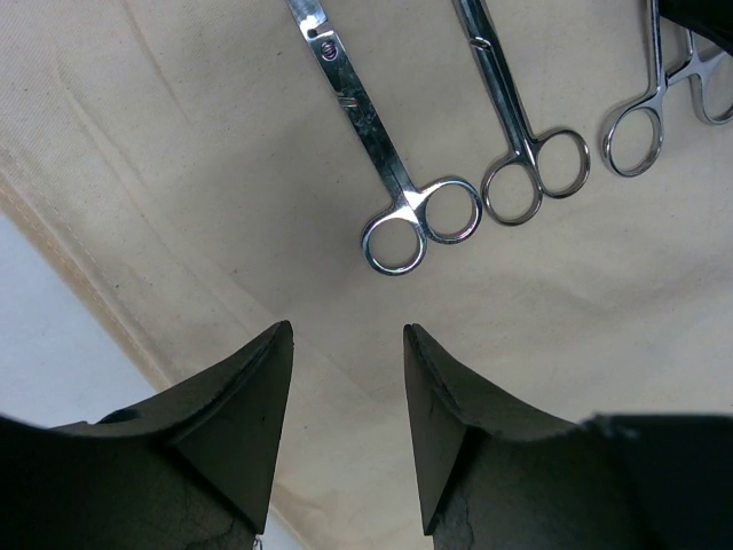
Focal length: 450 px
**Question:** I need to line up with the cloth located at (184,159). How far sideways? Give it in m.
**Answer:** 0.060 meters left.

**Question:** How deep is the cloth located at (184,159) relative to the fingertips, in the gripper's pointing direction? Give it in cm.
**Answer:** 5.2 centimeters.

